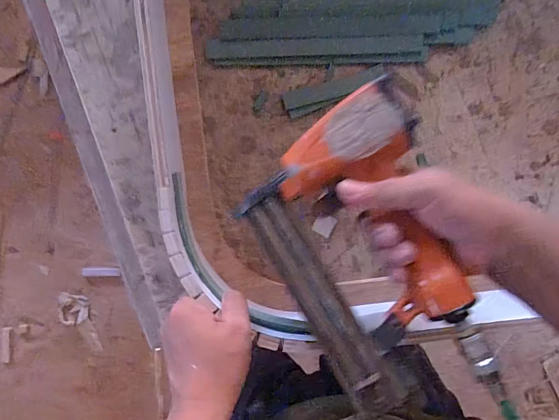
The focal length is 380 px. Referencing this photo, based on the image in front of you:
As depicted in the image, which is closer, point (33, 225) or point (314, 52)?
point (314, 52)

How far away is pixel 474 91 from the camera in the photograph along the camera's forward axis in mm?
459

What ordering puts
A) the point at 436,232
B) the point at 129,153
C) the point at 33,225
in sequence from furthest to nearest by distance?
the point at 33,225 > the point at 129,153 > the point at 436,232

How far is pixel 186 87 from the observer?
43.4 centimetres

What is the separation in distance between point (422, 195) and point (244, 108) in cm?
23.9

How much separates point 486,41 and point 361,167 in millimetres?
269

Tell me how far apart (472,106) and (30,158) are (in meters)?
1.216

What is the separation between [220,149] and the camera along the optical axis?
45.0cm

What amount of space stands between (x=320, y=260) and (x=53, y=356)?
4.136 ft

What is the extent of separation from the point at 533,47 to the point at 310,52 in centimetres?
25.6

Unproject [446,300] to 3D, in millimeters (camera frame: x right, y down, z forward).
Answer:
(133, 72, 313)

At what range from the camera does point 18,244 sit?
1.169 meters

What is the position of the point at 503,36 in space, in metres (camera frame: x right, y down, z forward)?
(0.256, -0.199, 0.453)

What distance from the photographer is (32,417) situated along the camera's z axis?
47.33 inches

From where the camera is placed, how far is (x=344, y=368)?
0.317m

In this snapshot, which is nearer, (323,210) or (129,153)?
(323,210)

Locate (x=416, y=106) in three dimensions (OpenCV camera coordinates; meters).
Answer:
(0.159, -0.120, 0.455)

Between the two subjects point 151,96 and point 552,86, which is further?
point 552,86

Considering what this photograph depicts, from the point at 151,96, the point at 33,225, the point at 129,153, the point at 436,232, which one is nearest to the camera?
the point at 436,232

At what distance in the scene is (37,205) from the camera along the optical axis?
3.826 ft

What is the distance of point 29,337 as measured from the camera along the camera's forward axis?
1208mm

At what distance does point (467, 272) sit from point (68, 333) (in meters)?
1.302

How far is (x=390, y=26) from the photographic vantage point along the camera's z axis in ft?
1.463
